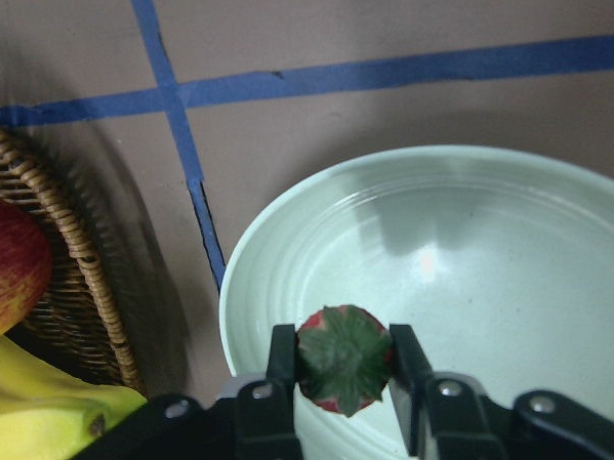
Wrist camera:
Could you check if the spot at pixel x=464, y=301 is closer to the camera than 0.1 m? No
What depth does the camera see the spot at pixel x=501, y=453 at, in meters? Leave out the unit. 0.082
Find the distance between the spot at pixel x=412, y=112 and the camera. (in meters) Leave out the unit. 0.164
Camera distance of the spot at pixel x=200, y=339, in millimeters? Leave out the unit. 266
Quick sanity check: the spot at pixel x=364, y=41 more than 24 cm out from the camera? No
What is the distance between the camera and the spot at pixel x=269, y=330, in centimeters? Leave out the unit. 22.2
